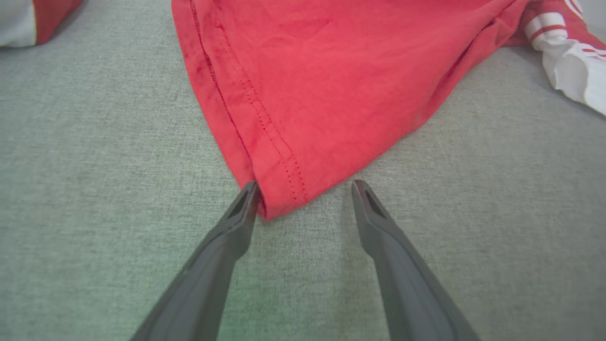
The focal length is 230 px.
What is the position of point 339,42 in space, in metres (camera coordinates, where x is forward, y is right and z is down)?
(0.143, 0.023, -0.089)

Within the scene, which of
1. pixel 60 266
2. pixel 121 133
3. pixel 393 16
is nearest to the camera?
pixel 60 266

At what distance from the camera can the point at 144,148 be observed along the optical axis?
0.11m

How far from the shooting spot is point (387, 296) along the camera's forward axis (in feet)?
0.23

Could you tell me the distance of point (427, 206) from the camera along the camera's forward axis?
11.4cm

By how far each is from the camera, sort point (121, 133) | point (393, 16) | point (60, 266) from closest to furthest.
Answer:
point (60, 266)
point (121, 133)
point (393, 16)

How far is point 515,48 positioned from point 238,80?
239 mm

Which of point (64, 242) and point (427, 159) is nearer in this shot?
point (64, 242)

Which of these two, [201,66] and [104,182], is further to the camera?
[201,66]

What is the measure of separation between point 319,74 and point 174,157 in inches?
3.54

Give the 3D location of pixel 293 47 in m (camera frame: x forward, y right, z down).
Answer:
(0.140, -0.006, -0.083)

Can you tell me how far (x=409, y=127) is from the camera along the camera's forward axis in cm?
12.4

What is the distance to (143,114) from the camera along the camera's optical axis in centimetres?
11.9

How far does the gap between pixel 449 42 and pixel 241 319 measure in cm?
18.3

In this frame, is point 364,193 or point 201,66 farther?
point 201,66

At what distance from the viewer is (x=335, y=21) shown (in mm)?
150

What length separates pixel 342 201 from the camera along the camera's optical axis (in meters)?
0.11

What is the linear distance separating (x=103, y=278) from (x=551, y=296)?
20.3 cm

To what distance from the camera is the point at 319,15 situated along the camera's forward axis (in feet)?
0.49

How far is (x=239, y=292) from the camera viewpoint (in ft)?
0.30

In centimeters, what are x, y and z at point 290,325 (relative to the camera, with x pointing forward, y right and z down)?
(9.0, -0.5, 5.7)

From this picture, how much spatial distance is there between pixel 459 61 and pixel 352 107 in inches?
3.29

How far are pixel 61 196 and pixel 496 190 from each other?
8.53 inches
